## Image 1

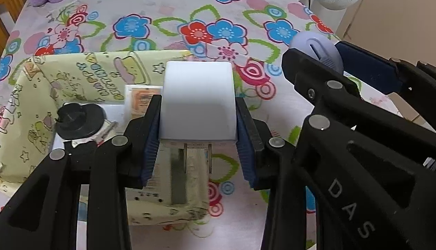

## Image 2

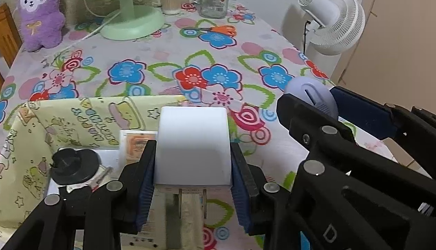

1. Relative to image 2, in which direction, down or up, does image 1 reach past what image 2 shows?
Down
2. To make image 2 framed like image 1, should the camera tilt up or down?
Down
